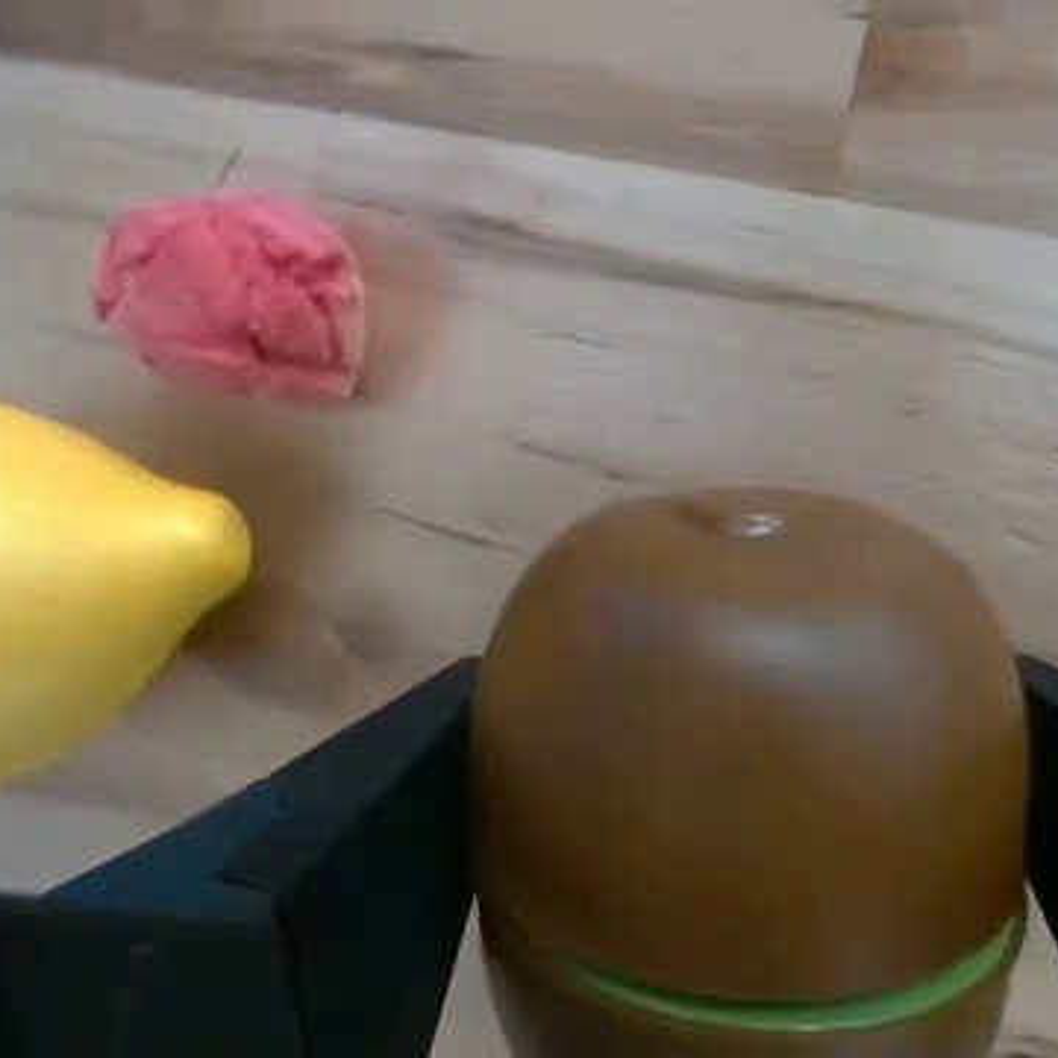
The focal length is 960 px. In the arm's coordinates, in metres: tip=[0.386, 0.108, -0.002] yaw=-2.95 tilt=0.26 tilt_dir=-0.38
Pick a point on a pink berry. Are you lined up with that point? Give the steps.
Pink berry: at (239, 292)
Spot straight below the gripper: (753, 696)
Error right in the picture ~ -0.049 m
Error up in the picture ~ 0.045 m
Picture right, in the arm's axes = (cos(yaw), sin(yaw)) = (cos(-2.95), sin(-2.95)) = (-0.982, -0.190)
Picture up, in the arm's axes = (-sin(yaw), cos(yaw)) = (0.190, -0.982)
Move = error right * picture right + error up * picture up = -0.049 * (-0.982, -0.190) + 0.045 * (0.190, -0.982) = (0.057, -0.035) m
New position = tip + move = (0.386, 0.108) + (0.057, -0.035) = (0.443, 0.073) m
Length of the move = sqrt(0.057**2 + (-0.035)**2) = 0.067 m
Lined up (within 0.02 m)? 0.067 >= 0.02, so no
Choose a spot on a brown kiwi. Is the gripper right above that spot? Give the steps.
Brown kiwi: at (750, 768)
Spot straight below the gripper: (753, 696)
Error right in the picture ~ 0.005 m
Error up in the picture ~ 0.010 m, ignoring height (the point only appears below the landing spot because of the viewpoint)
Picture right, in the arm's axes = (cos(yaw), sin(yaw)) = (cos(-2.95), sin(-2.95)) = (-0.982, -0.190)
Picture up, in the arm's axes = (-sin(yaw), cos(yaw)) = (0.190, -0.982)
Move = error right * picture right + error up * picture up = 0.005 * (-0.982, -0.190) + 0.010 * (0.190, -0.982) = (-0.003, -0.011) m
New position = tip + move = (0.386, 0.108) + (-0.003, -0.011) = (0.383, 0.097) m
Length of the move = sqrt((-0.003)**2 + (-0.011)**2) = 0.011 m
Lined up (within 0.02 m)? 0.011 < 0.02, so yes
